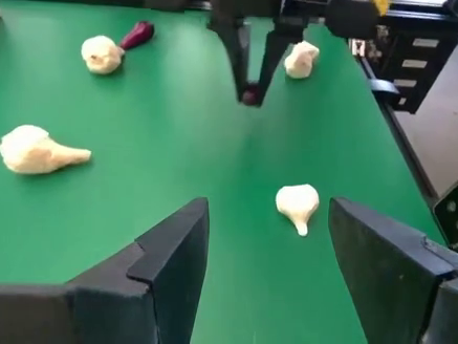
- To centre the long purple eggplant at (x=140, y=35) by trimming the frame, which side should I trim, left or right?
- right
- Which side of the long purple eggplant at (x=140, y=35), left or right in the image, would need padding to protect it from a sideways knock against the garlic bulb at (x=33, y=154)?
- left
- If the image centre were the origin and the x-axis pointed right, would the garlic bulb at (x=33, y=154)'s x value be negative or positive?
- negative
